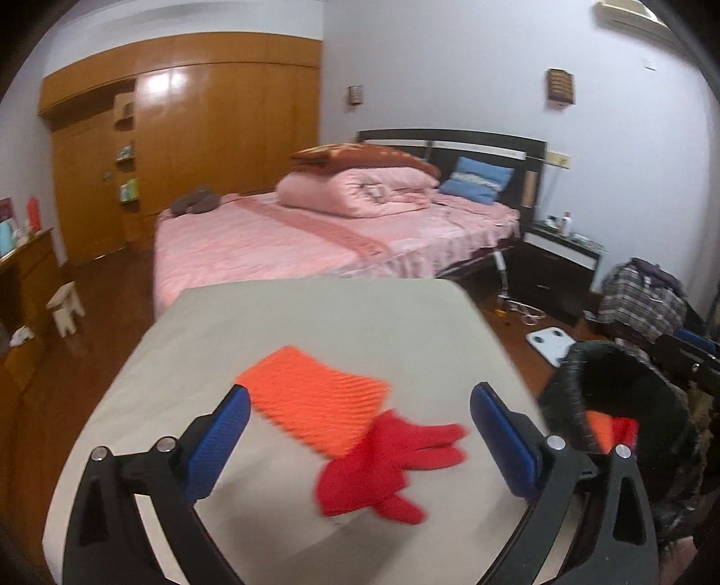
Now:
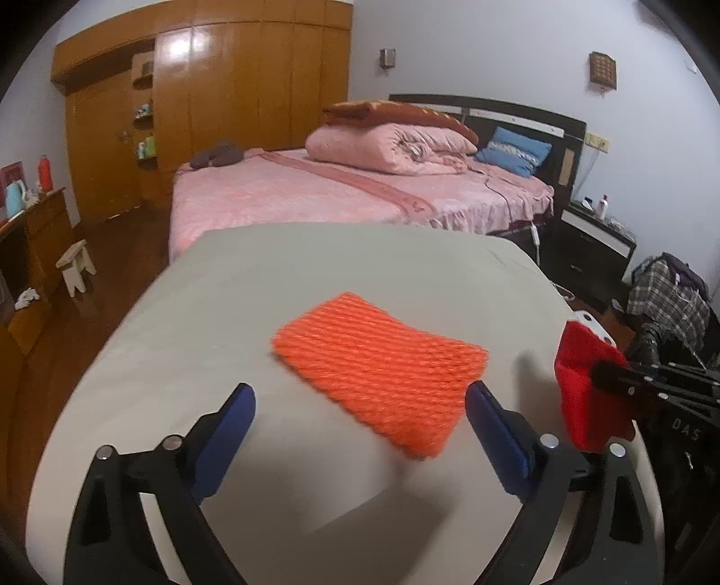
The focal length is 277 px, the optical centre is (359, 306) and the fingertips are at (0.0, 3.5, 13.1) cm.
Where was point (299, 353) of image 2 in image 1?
[252, 391]
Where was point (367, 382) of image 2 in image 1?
[300, 411]
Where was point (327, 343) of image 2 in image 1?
[272, 383]
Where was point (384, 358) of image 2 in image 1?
[310, 393]
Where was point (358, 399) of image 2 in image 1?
[292, 422]
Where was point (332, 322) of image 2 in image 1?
[276, 368]
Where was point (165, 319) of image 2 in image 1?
[156, 368]
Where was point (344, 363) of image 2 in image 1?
[283, 398]
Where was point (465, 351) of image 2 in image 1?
[368, 385]
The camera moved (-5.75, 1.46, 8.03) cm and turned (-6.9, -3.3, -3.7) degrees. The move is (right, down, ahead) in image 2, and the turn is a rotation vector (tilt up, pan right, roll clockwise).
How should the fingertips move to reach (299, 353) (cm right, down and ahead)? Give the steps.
Match in image 1: (252, 391)
Lens distortion: too large to triangulate
Depth by eye ≈ 19.6 cm
Right of the camera ≈ -4.4 cm
Down from the camera ≈ 3.4 cm
Offset = (right, down, depth) − fingertips = (-4.4, 3.4, 19.6) − (0.0, 3.5, 13.1) = (-4.4, -0.1, 6.5) cm
Would the fingertips close on that exact spot? no
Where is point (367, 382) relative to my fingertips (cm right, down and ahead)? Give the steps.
Match in image 1: (300, 411)
Lens distortion: too large to triangulate
Depth by eye ≈ 18.2 cm
Right of the camera = (x − centre x) × depth / focal length = (367 − 359) × 18.2 / 277 = 0.5 cm
Down from the camera = (y − centre y) × depth / focal length = (382 − 306) × 18.2 / 277 = 5.0 cm
Offset = (right, down, depth) − fingertips = (0.5, 5.0, 18.2) − (0.0, 3.5, 13.1) = (0.5, 1.5, 5.1) cm
Would the fingertips close on that exact spot? no
